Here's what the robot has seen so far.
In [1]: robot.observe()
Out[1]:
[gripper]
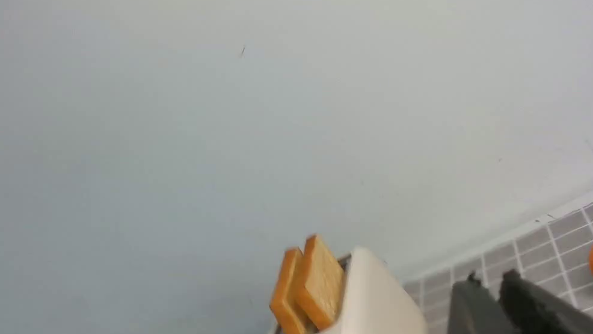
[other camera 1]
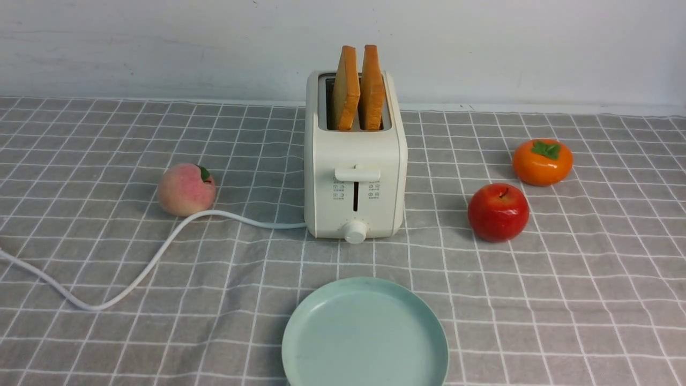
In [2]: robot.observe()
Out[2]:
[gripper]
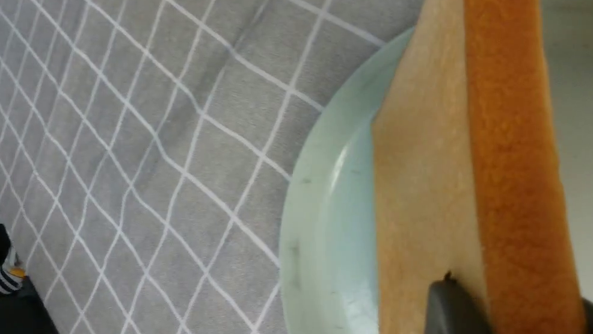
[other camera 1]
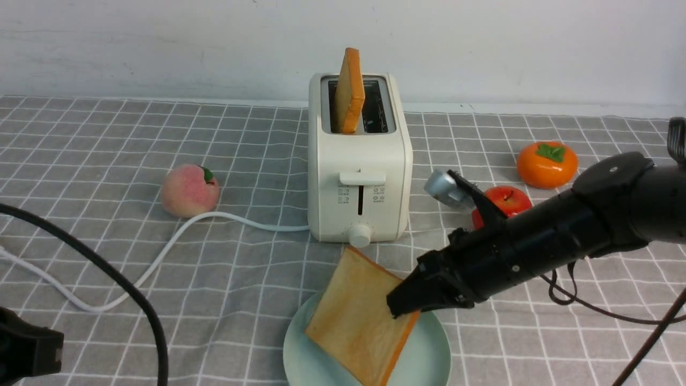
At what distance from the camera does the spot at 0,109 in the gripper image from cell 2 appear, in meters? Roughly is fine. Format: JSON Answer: {"value_m": 0.59}
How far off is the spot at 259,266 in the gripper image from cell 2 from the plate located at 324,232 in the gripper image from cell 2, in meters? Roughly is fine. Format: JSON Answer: {"value_m": 0.05}
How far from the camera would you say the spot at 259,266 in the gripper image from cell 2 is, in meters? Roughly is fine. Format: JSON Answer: {"value_m": 0.30}
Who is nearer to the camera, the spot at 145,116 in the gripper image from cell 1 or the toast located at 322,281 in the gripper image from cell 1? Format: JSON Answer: {"value": "toast located at 322,281 in the gripper image from cell 1"}
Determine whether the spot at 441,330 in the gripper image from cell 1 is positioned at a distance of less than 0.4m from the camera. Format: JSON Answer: {"value": false}
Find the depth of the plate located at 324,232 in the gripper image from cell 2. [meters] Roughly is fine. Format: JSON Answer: {"value_m": 0.26}
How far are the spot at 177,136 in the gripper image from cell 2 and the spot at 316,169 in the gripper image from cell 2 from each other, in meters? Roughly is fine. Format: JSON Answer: {"value_m": 0.13}
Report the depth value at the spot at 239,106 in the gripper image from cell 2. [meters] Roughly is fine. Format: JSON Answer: {"value_m": 0.32}
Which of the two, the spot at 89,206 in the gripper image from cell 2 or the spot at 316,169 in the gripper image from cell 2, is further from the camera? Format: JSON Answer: {"value": "spot at 89,206 in the gripper image from cell 2"}
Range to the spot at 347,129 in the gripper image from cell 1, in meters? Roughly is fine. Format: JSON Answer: {"value_m": 0.79}
